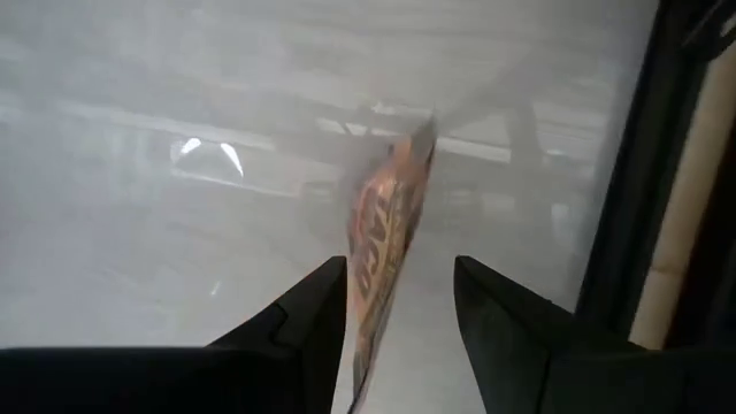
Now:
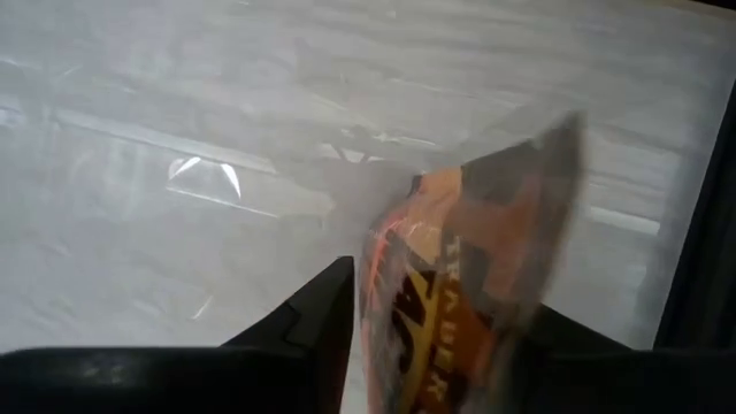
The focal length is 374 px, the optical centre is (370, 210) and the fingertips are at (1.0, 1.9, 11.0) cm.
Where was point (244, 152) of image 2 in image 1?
[243, 134]
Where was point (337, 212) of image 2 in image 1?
[333, 181]
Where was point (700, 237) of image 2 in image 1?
[622, 174]
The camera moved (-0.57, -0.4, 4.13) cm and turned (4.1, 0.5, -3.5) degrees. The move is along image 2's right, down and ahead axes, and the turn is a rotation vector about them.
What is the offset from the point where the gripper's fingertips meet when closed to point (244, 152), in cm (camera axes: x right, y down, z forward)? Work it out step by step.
Same point in image 1: (243, 134)
Lens distortion: small
Corrected for the turn = (243, 134) rotated by (-4.1, -0.5, 3.5) degrees = (245, 154)
Parallax in y = 154 - 152 = 2 px, too small to triangulate
Depth by eye ≈ 16.4 cm
Right of the camera = (x - centre x) * depth / focal length = (244 - 370) * 16.4 / 374 = -5.5 cm
Down from the camera = (y - centre y) * depth / focal length = (152 - 210) * 16.4 / 374 = -2.5 cm
From the fingertips = (right, down, depth) - fingertips = (-5.5, -2.5, 16.4) - (1.0, 1.9, 11.0) = (-6.5, -4.4, 5.4) cm
Between the fingers? no
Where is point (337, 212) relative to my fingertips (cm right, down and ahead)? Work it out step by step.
Same point in image 1: (333, 181)
Lens distortion: small
Corrected for the turn = (333, 181) rotated by (-4.1, -0.5, 3.5) degrees = (331, 205)
Parallax in y = 205 - 212 = -7 px, too small to triangulate
Depth by eye ≈ 16.5 cm
Right of the camera = (x - centre x) * depth / focal length = (337 - 370) * 16.5 / 374 = -1.5 cm
Down from the camera = (y - centre y) * depth / focal length = (212 - 210) * 16.5 / 374 = 0.1 cm
From the fingertips = (right, down, depth) - fingertips = (-1.5, 0.1, 16.5) - (1.0, 1.9, 11.0) = (-2.5, -1.8, 5.5) cm
Between the fingers? no
